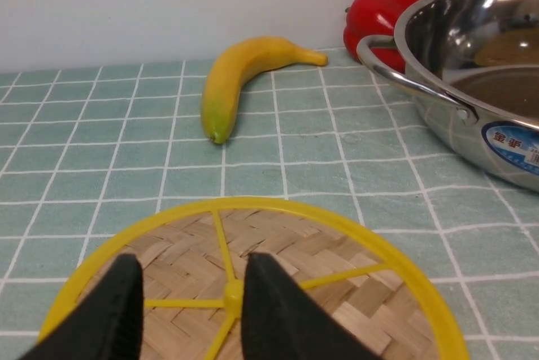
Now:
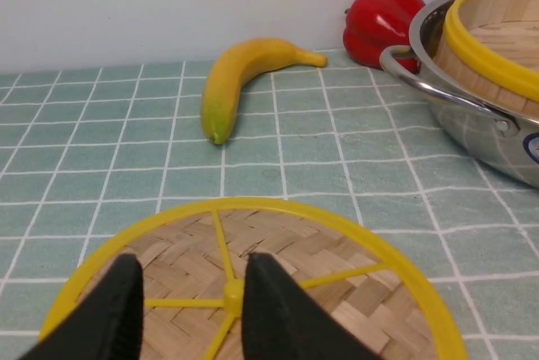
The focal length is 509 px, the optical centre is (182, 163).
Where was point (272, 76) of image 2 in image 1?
[272, 75]
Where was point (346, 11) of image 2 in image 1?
[347, 10]
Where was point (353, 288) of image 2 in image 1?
[354, 289]
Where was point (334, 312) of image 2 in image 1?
[335, 313]
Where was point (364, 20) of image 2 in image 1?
[365, 19]
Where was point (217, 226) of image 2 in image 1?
[217, 226]
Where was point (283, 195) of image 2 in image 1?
[284, 194]
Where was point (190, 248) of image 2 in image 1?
[190, 248]
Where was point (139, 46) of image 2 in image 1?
[139, 45]
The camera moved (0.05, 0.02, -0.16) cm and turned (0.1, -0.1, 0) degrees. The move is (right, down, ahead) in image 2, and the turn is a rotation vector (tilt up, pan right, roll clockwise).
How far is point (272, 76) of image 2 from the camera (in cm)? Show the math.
Match in image 1: (272, 75)
Lens distortion: small
Without the rotation = (272, 75) rotated by (-0.1, 0.1, 0) degrees = (273, 76)
Disparity in x = 273 - 272 = 1 px, too small to triangulate
Depth ≈ 49.4 cm
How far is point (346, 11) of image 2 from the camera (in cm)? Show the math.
Match in image 1: (347, 10)
Lens distortion: small
Without the rotation = (347, 10) rotated by (-0.1, 0.1, 0) degrees = (348, 11)
Disparity in x = 348 - 346 = 2 px, too small to triangulate
Depth ≈ 50.5 cm
